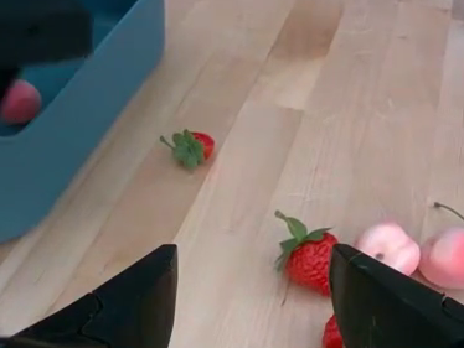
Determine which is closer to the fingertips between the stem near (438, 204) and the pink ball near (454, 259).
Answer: The pink ball
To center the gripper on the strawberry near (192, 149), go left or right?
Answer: Left
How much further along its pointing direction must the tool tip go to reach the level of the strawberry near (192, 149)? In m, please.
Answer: Approximately 0.174 meters
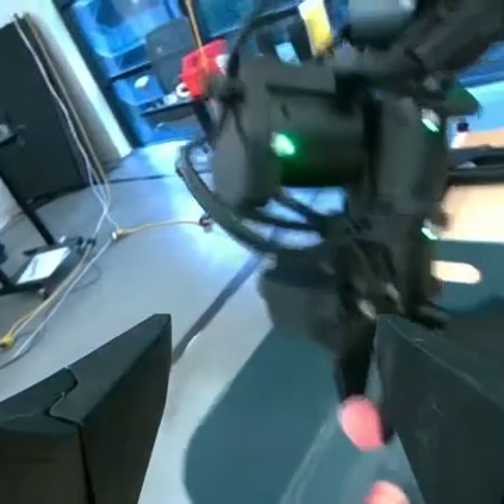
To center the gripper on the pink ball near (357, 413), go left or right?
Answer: Right
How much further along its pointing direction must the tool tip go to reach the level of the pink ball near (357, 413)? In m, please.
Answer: Approximately 0.143 meters
